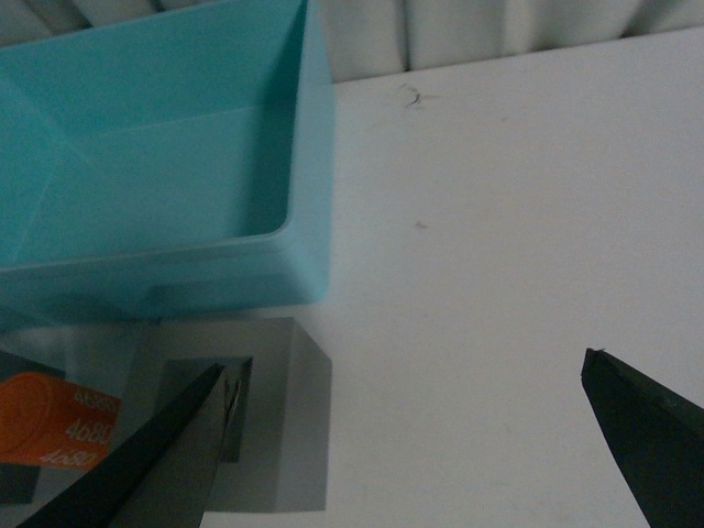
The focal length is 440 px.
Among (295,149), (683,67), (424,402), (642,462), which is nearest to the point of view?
(642,462)

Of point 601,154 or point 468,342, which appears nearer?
point 468,342

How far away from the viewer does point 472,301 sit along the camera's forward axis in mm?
298

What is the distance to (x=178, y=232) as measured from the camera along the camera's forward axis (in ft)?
1.220

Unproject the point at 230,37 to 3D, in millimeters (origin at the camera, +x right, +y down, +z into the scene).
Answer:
(-102, -193, 363)

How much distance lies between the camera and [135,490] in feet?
0.212

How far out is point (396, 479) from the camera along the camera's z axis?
0.256 metres

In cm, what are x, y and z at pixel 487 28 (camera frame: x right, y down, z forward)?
(11.6, -20.8, 37.4)

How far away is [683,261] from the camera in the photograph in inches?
11.16

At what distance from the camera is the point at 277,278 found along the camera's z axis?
27.2cm

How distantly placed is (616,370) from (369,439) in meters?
0.204

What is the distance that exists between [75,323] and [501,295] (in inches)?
12.86

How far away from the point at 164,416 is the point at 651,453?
0.296 ft

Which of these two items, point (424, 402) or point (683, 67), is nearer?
point (424, 402)

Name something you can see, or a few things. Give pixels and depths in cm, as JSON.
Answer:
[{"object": "orange cylinder", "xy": [43, 422], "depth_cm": 22.5}]

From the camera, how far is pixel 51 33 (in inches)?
15.46

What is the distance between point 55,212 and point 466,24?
0.415 metres

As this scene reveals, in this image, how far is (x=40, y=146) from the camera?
0.434 meters
